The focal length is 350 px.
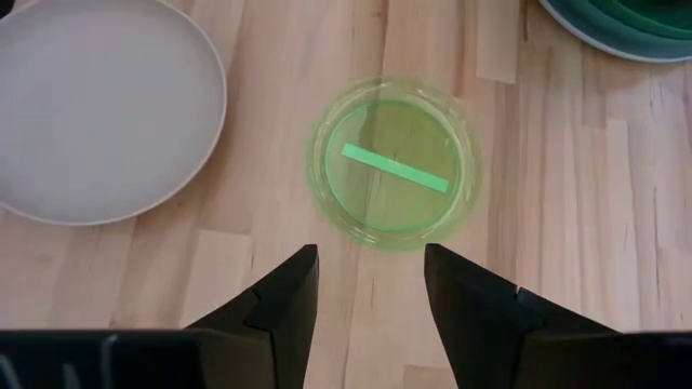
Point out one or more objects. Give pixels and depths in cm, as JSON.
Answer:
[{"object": "neon-green plate", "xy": [395, 162], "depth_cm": 31.0}]

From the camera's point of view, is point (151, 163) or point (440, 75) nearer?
point (151, 163)

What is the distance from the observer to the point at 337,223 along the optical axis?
295mm

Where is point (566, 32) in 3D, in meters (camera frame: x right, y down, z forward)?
(0.227, -0.168, 0.356)

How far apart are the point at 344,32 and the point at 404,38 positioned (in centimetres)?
5.8

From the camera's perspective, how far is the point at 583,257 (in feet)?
1.021

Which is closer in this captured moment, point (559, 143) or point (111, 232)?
point (111, 232)

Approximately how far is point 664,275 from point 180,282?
421mm

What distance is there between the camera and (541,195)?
1.044ft

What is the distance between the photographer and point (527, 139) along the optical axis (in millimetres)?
328

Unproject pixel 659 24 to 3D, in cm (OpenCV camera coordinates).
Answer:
(28.7, -15.7, 31.8)

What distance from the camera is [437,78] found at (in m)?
0.331

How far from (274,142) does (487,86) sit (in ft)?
0.681

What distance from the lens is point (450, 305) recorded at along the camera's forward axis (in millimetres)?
88

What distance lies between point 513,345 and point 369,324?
23.2 centimetres

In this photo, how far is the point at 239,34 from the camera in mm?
320

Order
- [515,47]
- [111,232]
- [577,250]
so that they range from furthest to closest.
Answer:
[515,47]
[577,250]
[111,232]

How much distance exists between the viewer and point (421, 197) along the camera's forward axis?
1.005ft
